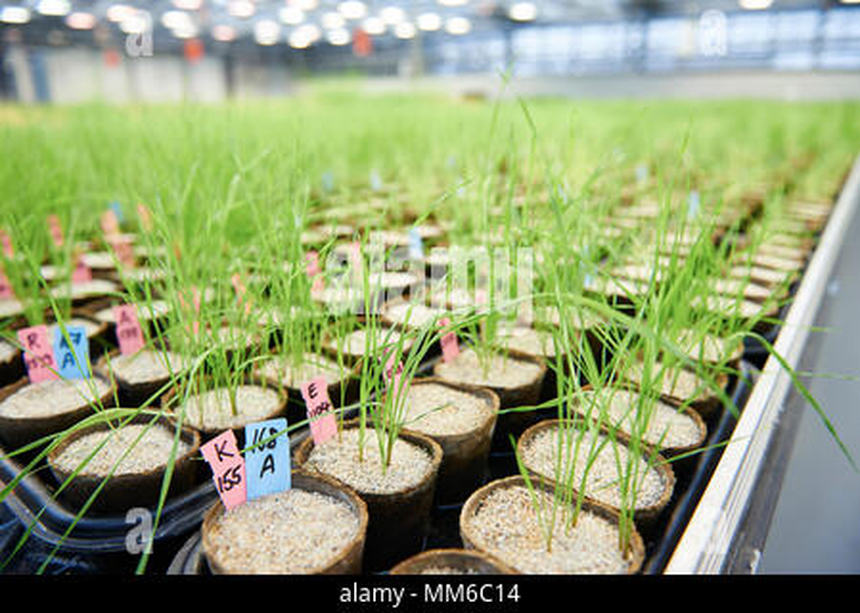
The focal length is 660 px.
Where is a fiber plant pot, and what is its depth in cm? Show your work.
Pixel: (523, 533)
Endpoints: (460, 512), (644, 558)
Size in pixels = √((644 − 460)² + (558 − 512)²) = 190 px
Physical size ≈ 8.1 cm
Depth = focal length × physical size / size in pixels = 660 × 8.1 / 190 = 28.1 cm
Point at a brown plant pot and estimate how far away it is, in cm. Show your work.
Pixel: (544, 487)
Endpoints: (464, 504), (640, 537)
Size in pixels = √((640 − 464)² + (537 − 504)²) = 179 px
Physical size ≈ 7.8 cm
Depth = focal length × physical size / size in pixels = 660 × 7.8 / 179 = 28.8 cm
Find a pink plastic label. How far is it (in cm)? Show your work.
Pixel: (226, 468)
Endpoints: (219, 435), (236, 506)
Size in pixels = √((236 − 219)² + (506 − 435)²) = 73 px
Physical size ≈ 3.2 cm
Depth = focal length × physical size / size in pixels = 660 × 3.2 / 73 = 28.9 cm
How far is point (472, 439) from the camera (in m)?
0.34
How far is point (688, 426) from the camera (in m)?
0.36
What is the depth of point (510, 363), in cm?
44.1
